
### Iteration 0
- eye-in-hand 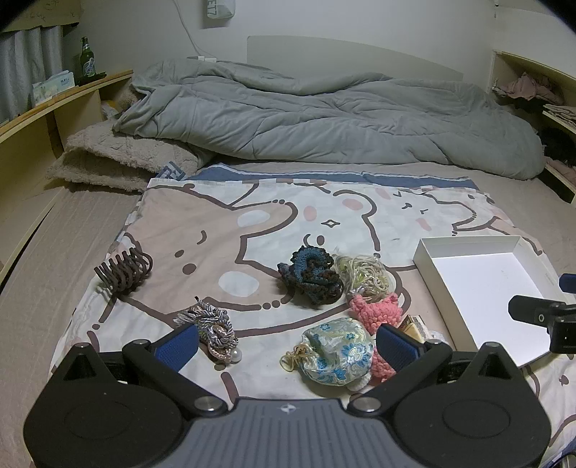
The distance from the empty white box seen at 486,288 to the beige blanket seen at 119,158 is 89.9 cm.
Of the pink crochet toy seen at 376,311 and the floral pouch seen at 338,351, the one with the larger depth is the pink crochet toy.

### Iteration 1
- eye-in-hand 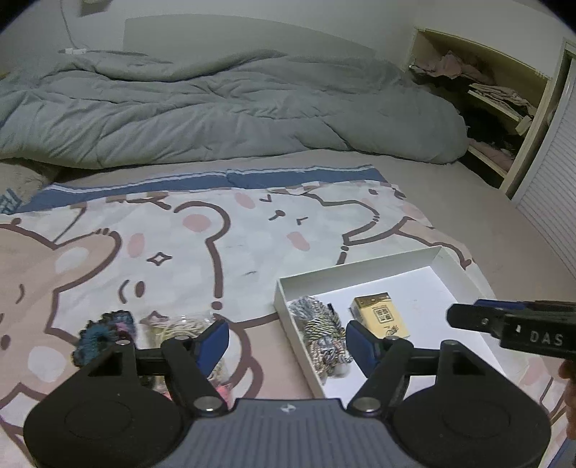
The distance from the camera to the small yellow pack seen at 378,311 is 32.9 cm.
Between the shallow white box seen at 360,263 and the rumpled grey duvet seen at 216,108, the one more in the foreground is the shallow white box.
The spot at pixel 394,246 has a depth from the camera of 47.3 cm.

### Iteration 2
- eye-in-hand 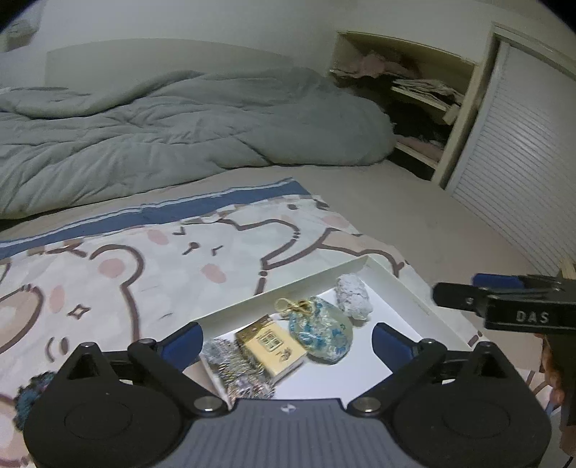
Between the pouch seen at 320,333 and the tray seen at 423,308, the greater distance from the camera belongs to the tray.
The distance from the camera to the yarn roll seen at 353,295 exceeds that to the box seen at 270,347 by 7.0 cm.
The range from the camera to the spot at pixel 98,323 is 28.6 cm.

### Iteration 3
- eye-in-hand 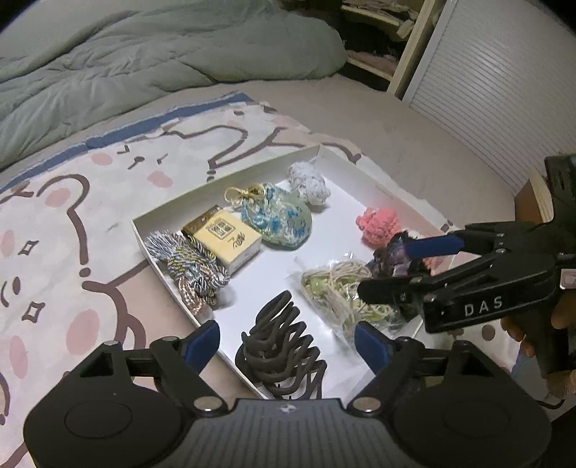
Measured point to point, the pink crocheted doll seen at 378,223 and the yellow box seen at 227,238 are 18.7 cm apart.
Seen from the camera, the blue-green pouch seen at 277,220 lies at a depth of 30.0 cm.
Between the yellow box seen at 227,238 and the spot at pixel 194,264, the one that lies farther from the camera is the yellow box seen at 227,238.
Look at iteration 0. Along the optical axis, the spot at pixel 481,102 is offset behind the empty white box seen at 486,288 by 49.9 cm.
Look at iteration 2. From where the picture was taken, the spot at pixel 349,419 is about 5.5 cm away.
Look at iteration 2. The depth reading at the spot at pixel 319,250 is 50.5 cm.
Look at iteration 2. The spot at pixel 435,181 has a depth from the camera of 100.0 cm.
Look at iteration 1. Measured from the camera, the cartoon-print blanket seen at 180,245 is 38.0 cm away.
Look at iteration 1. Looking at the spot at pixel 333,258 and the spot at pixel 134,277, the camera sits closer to the spot at pixel 134,277.
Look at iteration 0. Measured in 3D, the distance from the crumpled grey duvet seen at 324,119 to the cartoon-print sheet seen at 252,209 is 46.2 cm.
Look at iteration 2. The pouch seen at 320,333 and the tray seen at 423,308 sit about 18.2 cm from each other.
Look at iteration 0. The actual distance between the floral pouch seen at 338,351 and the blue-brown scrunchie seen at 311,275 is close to 11.7 cm.
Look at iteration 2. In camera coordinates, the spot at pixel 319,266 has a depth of 47.3 cm.
